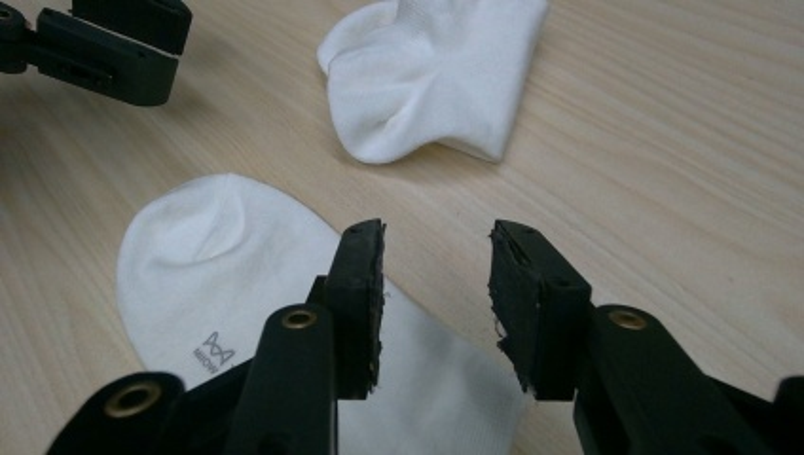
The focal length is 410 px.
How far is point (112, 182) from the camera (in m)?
0.184
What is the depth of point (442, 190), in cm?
16.7
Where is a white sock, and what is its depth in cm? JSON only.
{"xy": [425, 59], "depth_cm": 17.7}
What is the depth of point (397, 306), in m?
0.149
